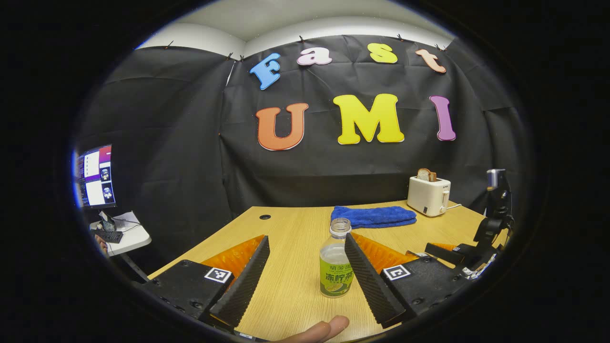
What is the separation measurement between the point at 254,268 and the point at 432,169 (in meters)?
0.866

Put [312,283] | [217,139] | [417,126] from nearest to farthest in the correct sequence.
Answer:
1. [312,283]
2. [417,126]
3. [217,139]

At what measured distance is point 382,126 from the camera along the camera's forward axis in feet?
2.040

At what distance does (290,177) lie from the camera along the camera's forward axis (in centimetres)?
73.8

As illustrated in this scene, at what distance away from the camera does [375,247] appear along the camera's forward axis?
0.107 meters

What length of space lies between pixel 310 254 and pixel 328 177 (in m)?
0.417

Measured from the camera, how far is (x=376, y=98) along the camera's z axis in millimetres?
612

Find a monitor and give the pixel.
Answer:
(95,176)

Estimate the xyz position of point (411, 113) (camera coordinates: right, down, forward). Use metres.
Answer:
(0.559, -0.366, 0.601)

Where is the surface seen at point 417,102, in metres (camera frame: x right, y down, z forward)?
(0.618, -0.451, 0.578)

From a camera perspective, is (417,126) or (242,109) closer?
(417,126)

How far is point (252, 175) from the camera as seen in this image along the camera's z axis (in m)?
0.792

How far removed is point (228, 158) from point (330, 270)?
84.3 cm

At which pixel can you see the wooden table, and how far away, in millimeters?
(290,228), 518 millimeters

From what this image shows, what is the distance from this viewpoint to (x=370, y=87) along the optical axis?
0.613m

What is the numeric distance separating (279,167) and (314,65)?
699 mm

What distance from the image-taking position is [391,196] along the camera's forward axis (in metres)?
0.661

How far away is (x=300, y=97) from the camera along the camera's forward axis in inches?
28.09

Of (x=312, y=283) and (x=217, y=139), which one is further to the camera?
(x=217, y=139)

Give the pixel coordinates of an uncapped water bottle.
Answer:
[336,261]
